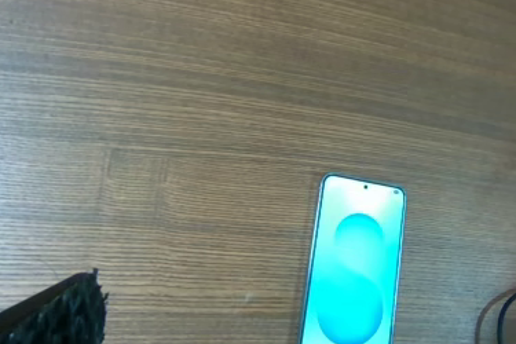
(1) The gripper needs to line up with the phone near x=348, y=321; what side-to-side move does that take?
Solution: right: 2.1 cm
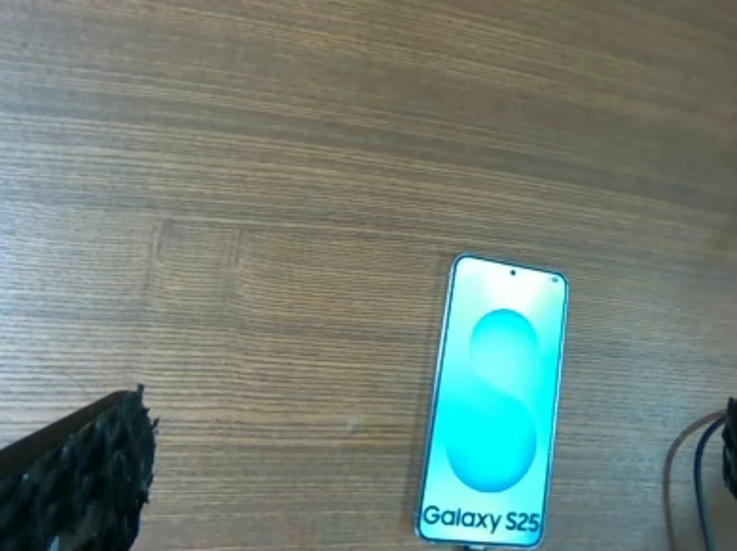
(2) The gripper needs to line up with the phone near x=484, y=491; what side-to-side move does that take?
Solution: right: 1.8 cm
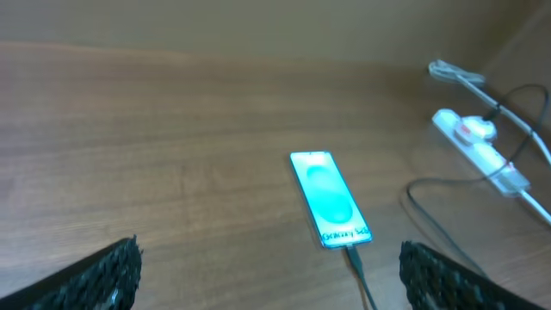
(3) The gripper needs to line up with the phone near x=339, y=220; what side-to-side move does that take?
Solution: right: 7.9 cm
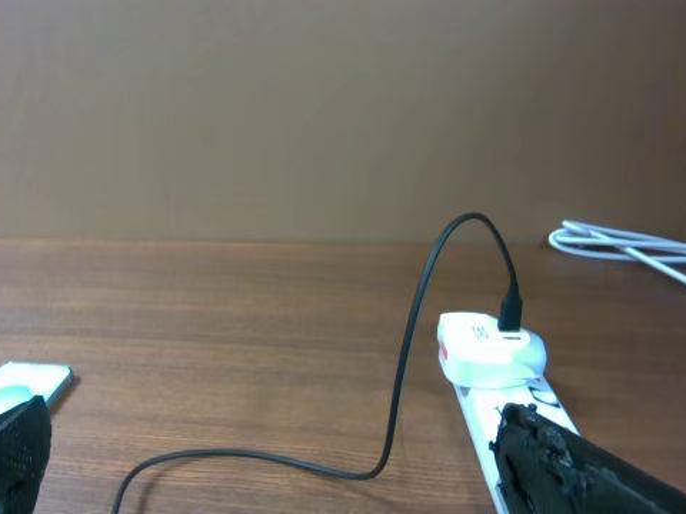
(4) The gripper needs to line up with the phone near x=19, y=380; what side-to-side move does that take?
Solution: left: 21.0 cm
